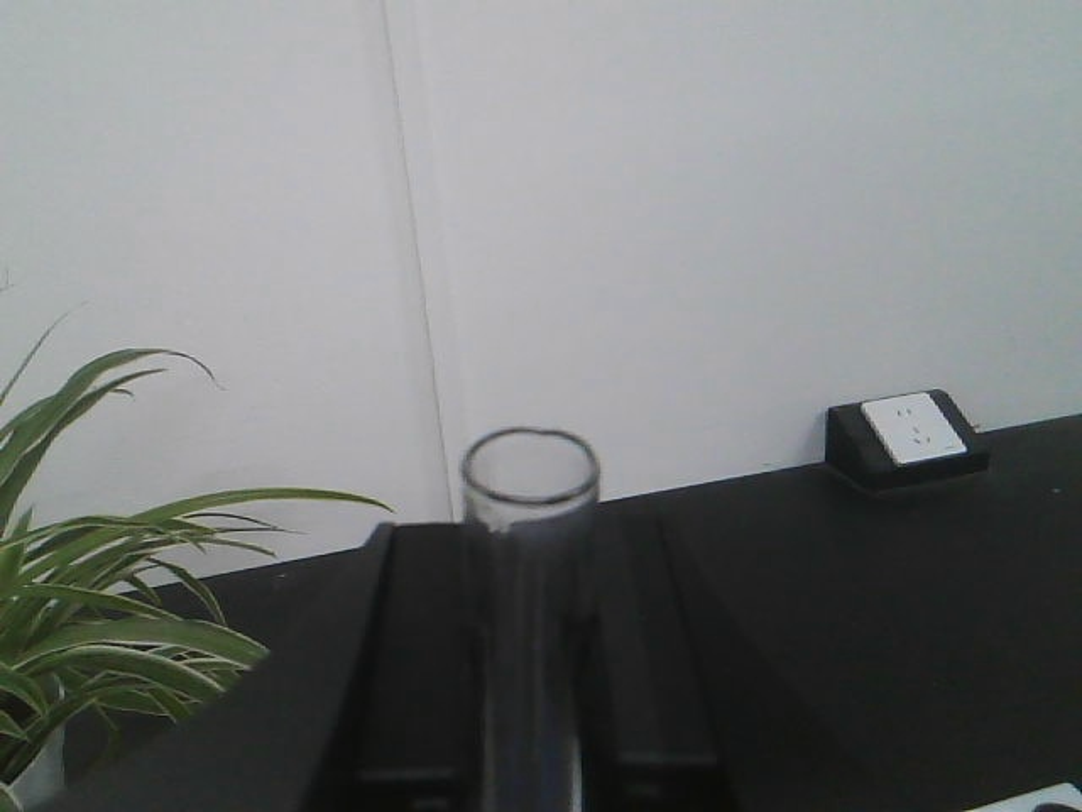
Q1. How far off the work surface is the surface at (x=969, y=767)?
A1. About 0.0 centimetres

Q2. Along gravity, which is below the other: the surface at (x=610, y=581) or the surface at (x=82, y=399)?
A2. The surface at (x=82, y=399)

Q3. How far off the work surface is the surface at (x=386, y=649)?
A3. About 39.5 centimetres

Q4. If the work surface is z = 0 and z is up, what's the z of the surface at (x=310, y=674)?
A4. About 40.0 centimetres

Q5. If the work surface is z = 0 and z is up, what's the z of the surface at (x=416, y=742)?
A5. About 39.5 centimetres

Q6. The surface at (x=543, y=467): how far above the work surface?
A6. About 40.9 centimetres

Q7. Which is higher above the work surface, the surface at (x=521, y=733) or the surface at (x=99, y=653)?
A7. The surface at (x=521, y=733)

